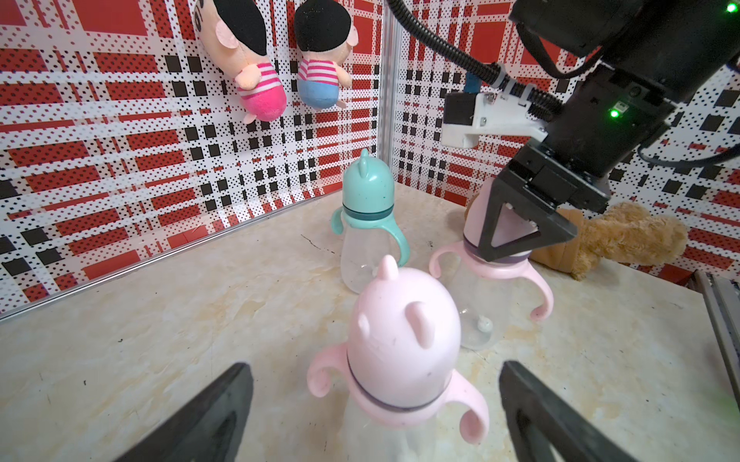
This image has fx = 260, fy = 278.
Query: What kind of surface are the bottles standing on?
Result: A pale, marble-like tabletop
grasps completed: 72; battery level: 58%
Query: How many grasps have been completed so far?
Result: 72 grasps
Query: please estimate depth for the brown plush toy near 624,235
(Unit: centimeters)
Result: about 38.7 centimetres
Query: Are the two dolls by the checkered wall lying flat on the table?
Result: No, they are up against the wall, above the table.
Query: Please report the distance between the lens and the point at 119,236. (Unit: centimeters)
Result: about 44.4 centimetres
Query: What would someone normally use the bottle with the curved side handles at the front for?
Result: Giving a young child drinks
